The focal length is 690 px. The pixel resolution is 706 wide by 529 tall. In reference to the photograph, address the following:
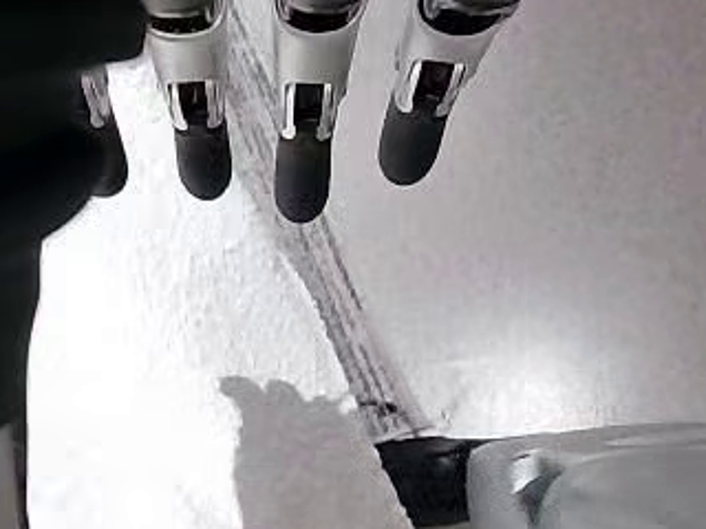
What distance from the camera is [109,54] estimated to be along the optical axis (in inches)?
2.84

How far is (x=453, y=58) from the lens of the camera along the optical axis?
0.156 m

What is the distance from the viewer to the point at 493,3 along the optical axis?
0.450 feet

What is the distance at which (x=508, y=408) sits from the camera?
612mm

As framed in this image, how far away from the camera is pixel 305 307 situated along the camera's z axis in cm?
38.7

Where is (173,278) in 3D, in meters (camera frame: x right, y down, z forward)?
(-0.087, 0.006, 0.334)

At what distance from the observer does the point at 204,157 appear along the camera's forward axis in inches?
7.29

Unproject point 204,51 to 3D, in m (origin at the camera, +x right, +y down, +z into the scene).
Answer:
(-0.032, -0.045, 0.153)

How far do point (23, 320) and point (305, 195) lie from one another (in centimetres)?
12.5

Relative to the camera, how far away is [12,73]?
0.202 ft

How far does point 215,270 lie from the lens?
35.1 cm

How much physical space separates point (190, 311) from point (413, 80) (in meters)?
0.200

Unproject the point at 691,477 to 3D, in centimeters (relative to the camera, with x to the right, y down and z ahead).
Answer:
(7.5, 4.9, 17.2)

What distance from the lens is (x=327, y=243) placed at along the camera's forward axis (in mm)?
647
